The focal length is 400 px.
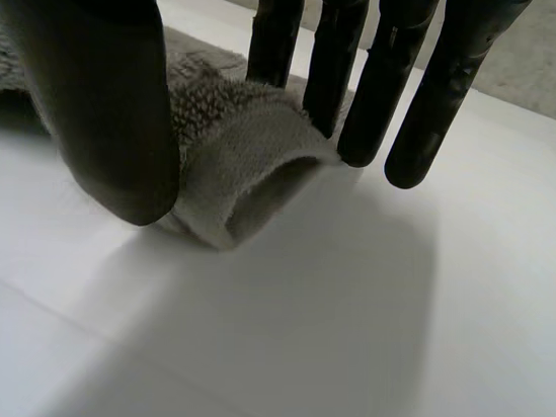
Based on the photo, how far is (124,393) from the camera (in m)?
0.093

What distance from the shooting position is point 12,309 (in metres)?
0.101

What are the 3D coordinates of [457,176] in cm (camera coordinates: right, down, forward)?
(11.3, -2.0, 24.9)

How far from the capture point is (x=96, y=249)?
0.400ft

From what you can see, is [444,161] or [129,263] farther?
[444,161]

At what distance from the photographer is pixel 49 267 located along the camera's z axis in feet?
0.370

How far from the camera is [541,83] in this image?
500mm

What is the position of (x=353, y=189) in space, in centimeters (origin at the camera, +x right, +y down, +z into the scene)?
(3.6, -0.9, 19.0)

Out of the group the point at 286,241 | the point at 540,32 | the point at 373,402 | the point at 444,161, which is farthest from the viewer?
the point at 540,32

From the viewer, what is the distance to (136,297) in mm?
113

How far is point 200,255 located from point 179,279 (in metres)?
0.013

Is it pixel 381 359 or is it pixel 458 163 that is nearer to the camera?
pixel 381 359

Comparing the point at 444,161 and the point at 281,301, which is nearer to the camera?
the point at 281,301

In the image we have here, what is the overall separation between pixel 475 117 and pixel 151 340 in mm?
382

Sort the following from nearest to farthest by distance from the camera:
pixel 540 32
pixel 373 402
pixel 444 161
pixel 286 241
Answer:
1. pixel 373 402
2. pixel 286 241
3. pixel 444 161
4. pixel 540 32

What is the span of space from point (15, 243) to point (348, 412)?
10.5cm

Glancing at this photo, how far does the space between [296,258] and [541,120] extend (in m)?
0.478

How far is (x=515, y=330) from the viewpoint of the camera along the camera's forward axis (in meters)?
0.151

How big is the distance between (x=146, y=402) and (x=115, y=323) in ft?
0.074

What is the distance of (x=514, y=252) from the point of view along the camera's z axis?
19.3 centimetres

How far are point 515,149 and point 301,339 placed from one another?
12.25 inches

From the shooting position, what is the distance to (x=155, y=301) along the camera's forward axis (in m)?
0.113

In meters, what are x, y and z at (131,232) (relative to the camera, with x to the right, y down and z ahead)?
(-0.048, 0.008, 0.131)
